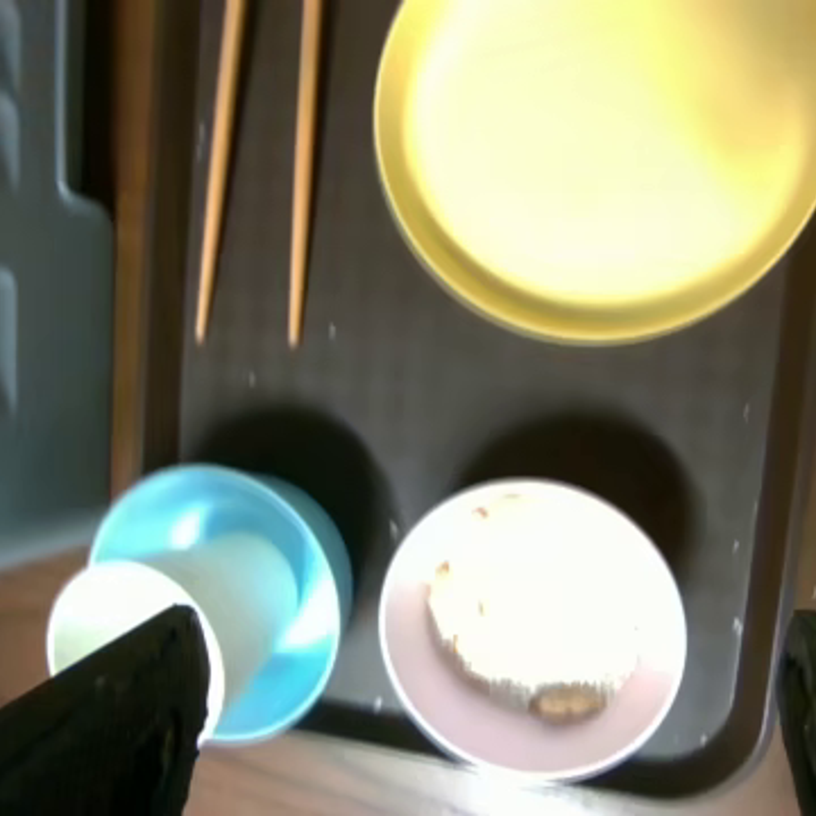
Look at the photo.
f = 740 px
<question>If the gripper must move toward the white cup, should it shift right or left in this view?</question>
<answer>left</answer>
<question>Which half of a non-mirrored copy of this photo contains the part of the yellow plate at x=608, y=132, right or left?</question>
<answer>right</answer>
